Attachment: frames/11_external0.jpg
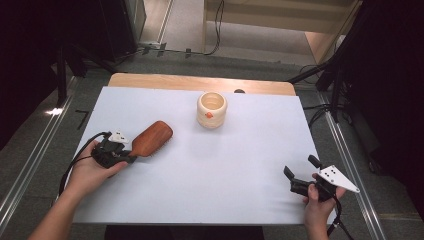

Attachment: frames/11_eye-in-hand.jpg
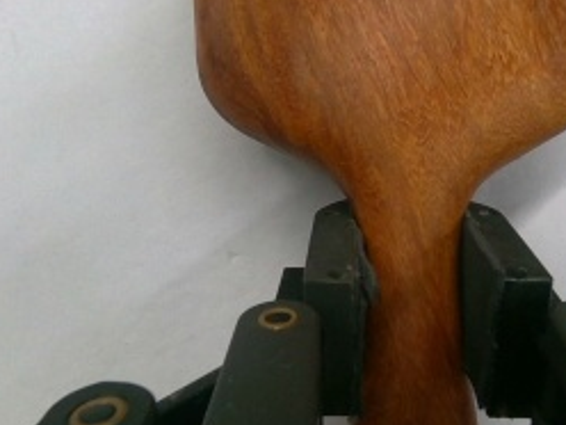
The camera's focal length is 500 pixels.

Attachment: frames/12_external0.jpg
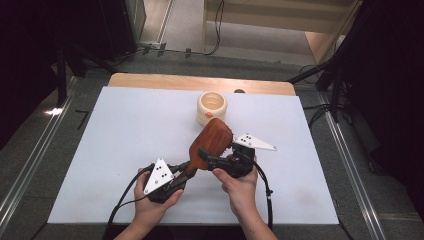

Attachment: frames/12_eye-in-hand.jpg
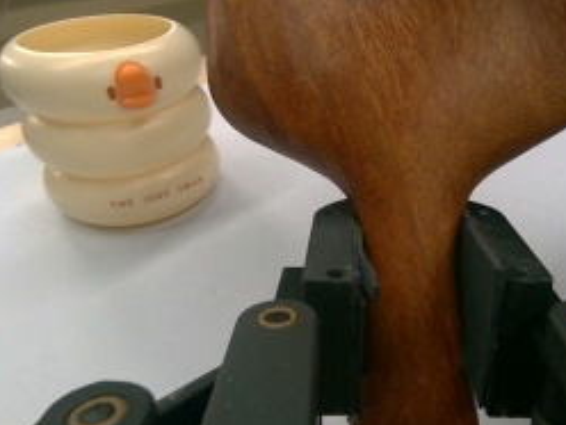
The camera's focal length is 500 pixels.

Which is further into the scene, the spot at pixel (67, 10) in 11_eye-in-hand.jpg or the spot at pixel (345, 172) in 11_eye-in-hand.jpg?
the spot at pixel (67, 10) in 11_eye-in-hand.jpg
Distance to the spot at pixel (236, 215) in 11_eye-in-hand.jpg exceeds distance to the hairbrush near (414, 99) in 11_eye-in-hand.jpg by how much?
3.9cm
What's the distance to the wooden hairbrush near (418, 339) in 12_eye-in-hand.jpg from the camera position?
8.1cm
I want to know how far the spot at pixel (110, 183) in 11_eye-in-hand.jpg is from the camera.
13.3cm
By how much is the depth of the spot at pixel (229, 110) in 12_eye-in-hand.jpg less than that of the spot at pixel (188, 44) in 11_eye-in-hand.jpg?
4.5cm
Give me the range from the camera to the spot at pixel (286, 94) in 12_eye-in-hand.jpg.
8.8cm
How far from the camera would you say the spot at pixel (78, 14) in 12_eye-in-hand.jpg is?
150.6cm
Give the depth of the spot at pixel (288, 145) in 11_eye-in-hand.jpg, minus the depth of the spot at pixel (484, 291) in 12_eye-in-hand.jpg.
2.2cm
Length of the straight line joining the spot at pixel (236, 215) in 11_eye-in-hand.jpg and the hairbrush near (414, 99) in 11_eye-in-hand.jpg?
5.6cm
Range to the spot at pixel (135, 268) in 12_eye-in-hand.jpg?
27.8cm
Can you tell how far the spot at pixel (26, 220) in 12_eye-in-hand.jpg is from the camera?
32.7cm
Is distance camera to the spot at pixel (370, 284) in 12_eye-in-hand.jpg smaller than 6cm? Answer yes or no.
no
